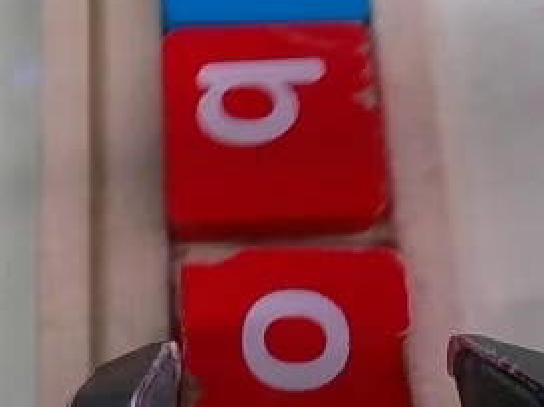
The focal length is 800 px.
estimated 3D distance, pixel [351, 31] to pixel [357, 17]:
3 mm
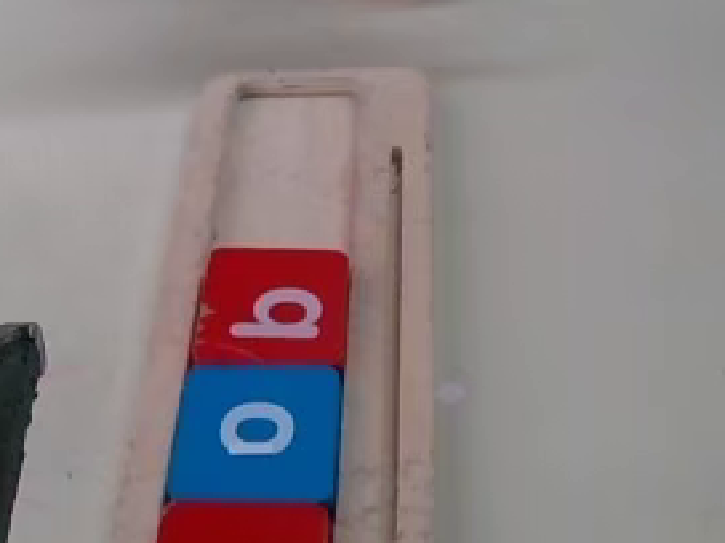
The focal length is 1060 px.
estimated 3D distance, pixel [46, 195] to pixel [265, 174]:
52 mm
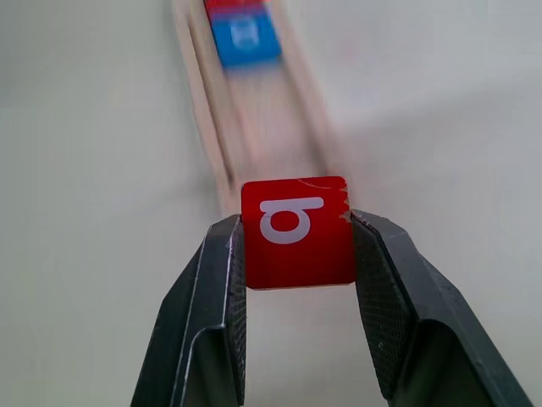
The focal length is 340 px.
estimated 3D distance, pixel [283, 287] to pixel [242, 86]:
101 mm
